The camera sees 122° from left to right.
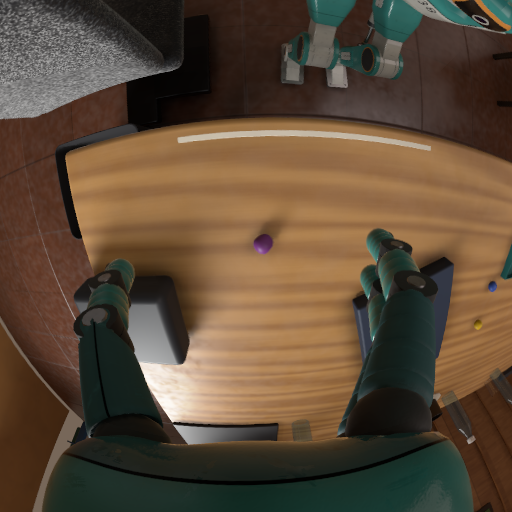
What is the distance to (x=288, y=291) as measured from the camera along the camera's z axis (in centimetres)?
39.4

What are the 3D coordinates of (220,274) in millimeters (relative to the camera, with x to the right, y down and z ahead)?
(-56, 29, 376)

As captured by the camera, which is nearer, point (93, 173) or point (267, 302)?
point (93, 173)

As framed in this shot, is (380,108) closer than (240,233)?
No

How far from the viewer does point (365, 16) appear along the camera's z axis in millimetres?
657

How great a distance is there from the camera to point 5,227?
104.4 cm

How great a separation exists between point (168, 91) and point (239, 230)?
83.7cm

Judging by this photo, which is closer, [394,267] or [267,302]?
[394,267]

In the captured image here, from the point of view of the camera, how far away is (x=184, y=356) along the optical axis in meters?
0.38

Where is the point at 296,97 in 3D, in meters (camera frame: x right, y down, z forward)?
(0.176, -0.688, 0.877)

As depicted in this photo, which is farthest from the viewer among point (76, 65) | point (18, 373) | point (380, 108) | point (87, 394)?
point (18, 373)

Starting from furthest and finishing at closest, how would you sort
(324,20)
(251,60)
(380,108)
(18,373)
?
(18,373) → (380,108) → (251,60) → (324,20)

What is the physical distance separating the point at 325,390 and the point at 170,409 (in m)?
0.45

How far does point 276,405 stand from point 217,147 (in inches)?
24.59

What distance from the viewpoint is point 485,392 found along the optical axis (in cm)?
201.9

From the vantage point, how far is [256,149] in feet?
0.96

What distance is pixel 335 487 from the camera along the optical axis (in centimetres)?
1.9

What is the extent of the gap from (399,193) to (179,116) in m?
0.95

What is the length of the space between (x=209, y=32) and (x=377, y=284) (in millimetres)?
1138

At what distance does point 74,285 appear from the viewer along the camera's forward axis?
49.79 inches

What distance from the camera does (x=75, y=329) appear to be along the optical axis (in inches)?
2.66

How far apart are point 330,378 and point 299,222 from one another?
410mm

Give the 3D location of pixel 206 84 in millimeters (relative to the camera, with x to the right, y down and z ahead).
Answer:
(-197, -684, 776)
